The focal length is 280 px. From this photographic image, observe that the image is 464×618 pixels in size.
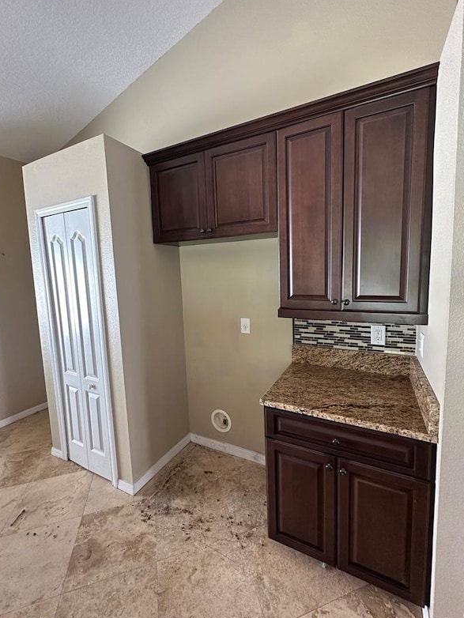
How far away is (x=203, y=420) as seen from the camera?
2.63 metres

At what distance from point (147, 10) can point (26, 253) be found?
106 inches

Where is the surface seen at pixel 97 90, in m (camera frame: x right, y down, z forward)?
(-1.19, -1.94, 2.46)

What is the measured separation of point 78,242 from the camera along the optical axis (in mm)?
1998

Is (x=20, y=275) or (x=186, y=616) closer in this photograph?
(x=186, y=616)

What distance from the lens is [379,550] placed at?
133 centimetres

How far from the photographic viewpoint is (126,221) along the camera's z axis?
6.36ft

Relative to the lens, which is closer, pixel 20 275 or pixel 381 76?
pixel 381 76

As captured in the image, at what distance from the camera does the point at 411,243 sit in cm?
131

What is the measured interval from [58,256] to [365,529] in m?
2.53

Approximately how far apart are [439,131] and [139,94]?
94.2 inches

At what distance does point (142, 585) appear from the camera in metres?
1.49

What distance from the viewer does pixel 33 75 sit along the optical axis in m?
2.21

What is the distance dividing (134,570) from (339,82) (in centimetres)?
302

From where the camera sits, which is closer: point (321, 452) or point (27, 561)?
point (321, 452)

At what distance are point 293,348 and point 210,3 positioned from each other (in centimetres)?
249

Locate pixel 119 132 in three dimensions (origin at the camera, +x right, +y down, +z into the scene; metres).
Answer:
(-1.05, -1.66, 2.62)

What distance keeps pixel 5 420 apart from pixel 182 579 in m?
2.76

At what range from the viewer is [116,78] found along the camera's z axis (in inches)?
93.4

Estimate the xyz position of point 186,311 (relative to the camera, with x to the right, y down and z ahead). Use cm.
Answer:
(-40, 2, 254)

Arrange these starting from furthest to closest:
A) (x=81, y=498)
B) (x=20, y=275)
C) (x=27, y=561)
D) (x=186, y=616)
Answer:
(x=20, y=275)
(x=81, y=498)
(x=27, y=561)
(x=186, y=616)

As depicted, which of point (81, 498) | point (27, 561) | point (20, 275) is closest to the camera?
point (27, 561)

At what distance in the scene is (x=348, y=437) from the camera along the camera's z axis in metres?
1.31
